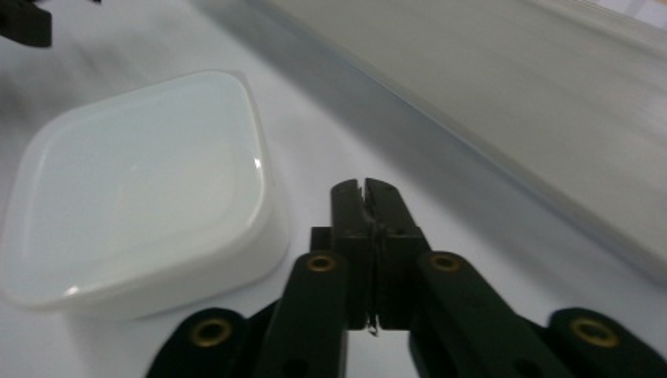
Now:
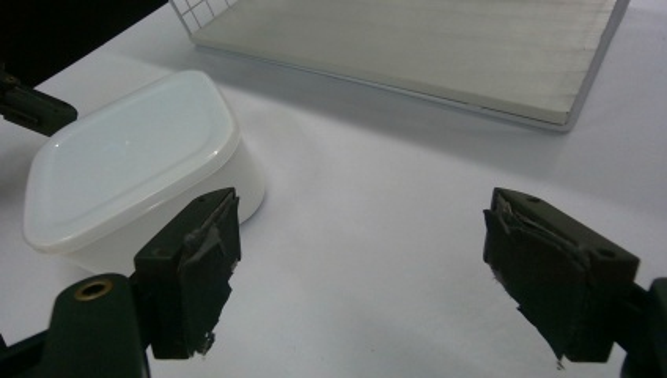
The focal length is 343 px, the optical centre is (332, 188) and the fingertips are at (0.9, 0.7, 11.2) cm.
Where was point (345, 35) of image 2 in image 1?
[424, 42]
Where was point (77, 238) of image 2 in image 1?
[68, 300]
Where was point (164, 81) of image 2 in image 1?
[189, 79]
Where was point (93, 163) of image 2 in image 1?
[88, 187]
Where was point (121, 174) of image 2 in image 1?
[118, 218]
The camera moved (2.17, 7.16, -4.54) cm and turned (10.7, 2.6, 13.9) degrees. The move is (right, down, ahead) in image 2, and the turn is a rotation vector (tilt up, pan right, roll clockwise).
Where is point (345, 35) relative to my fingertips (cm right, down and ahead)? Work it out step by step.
Match in image 1: (424, 42)
Lens distortion: small
Corrected for the turn = (424, 42) rotated by (-10.7, -2.6, -13.9) degrees = (375, 99)
Shift in y = 99 - 35 = 64 px
Pixels from centre = 99 - 188 = -89 px
Depth = (focal length · move down - pixels from centre · move ahead) / shift = (343 · 7.16 - (-89) · (-4.54)) / 64 = (2455.88 - 404.06) / 64 = 2051.82 / 64 = 32.1 cm
Right of the camera = (x - centre x) · depth / focal length = (345 - 332) · 32.1 / 343 = 1.2 cm
Down from the camera = (y - centre y) · depth / focal length = (35 - 188) · 32.1 / 343 = -14.3 cm
Offset = (right, down, depth) - fingertips = (1.2, -14.3, 32.1) - (0.9, 0.7, 11.2) = (0.3, -15.0, 20.9) cm
If I closed now, would that point be between the fingertips? no
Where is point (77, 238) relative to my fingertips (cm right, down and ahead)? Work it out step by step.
Match in image 1: (68, 300)
Lens distortion: small
Corrected for the turn = (68, 300) rotated by (-10.7, -2.6, -13.9) degrees = (61, 456)
Shift in y = 456 - 238 = 218 px
Pixels from centre = 456 - 188 = 268 px
Depth = (focal length · move down - pixels from centre · move ahead) / shift = (343 · 7.16 - 268 · (-4.54)) / 218 = (2455.88 - (-1216.72)) / 218 = 3672.6 / 218 = 16.8 cm
Right of the camera = (x - centre x) · depth / focal length = (77 - 332) · 16.8 / 343 = -12.5 cm
Down from the camera = (y - centre y) · depth / focal length = (238 - 188) · 16.8 / 343 = 2.4 cm
Offset = (right, down, depth) - fingertips = (-12.5, 2.4, 16.8) - (0.9, 0.7, 11.2) = (-13.4, 1.7, 5.6) cm
If I closed now, would that point be between the fingertips? no
